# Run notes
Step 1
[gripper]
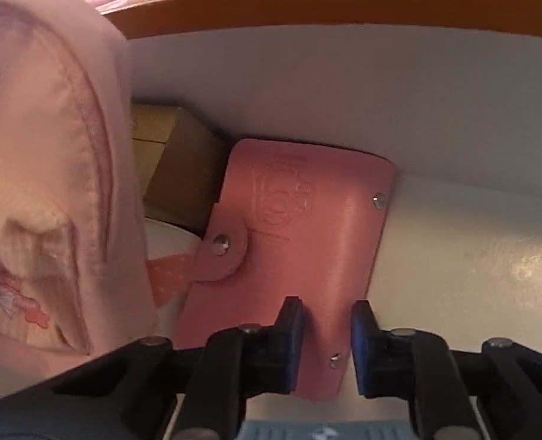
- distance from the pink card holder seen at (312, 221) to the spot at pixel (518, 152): 8.4 centimetres
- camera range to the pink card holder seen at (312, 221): 17.8 centimetres
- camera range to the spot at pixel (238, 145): 20.2 centimetres
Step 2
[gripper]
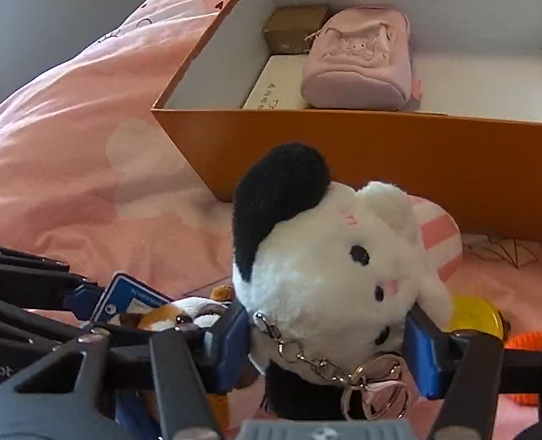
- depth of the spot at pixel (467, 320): 24.1 centimetres
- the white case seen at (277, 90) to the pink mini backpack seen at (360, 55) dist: 9.3 centimetres
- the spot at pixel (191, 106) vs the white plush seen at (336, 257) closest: The white plush seen at (336, 257)
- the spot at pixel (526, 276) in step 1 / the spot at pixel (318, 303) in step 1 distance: 8.3 centimetres
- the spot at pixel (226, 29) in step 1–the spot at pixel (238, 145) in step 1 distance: 8.7 centimetres
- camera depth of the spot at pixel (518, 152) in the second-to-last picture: 12.5 centimetres
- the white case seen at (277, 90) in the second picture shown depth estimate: 41.7 centimetres
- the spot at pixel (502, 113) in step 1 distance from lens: 10.9 centimetres
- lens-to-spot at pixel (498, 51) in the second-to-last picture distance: 8.6 centimetres
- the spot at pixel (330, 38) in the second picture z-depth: 37.6 centimetres
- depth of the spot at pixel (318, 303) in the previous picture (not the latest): 16.8 centimetres
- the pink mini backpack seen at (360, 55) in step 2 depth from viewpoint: 36.0 centimetres
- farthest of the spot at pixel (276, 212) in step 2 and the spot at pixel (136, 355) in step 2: The spot at pixel (276, 212) in step 2
